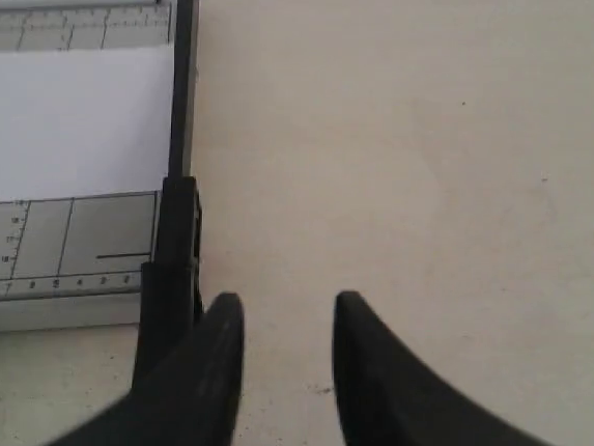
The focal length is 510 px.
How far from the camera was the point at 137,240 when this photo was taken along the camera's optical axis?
0.228m

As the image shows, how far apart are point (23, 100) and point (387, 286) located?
217 millimetres

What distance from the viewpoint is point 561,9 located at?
0.366 meters

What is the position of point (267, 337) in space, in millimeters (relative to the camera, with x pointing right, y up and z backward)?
(-14, -53, -242)

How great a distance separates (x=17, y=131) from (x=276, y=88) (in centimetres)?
15.1

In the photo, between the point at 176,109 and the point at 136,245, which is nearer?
the point at 136,245

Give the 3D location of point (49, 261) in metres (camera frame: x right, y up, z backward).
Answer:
(-0.107, -0.017, -0.222)

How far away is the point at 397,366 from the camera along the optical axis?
86 mm

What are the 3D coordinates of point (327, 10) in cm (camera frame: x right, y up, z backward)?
(2.2, 15.5, -36.8)

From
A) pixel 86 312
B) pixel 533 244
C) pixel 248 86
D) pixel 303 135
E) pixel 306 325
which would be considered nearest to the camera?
pixel 86 312

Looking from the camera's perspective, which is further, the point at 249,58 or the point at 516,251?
the point at 249,58

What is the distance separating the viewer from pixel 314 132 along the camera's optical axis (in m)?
0.306

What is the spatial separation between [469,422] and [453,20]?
349mm

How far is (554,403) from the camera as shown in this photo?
0.750 feet

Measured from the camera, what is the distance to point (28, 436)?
220mm

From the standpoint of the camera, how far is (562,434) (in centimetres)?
22.3

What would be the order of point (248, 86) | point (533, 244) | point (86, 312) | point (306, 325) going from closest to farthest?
point (86, 312), point (306, 325), point (533, 244), point (248, 86)

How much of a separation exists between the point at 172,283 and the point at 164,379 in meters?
0.109

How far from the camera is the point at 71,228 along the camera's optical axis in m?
0.230

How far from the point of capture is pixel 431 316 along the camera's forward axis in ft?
0.812

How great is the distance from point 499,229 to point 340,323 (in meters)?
0.191

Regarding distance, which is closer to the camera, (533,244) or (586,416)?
(586,416)

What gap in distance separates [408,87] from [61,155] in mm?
209
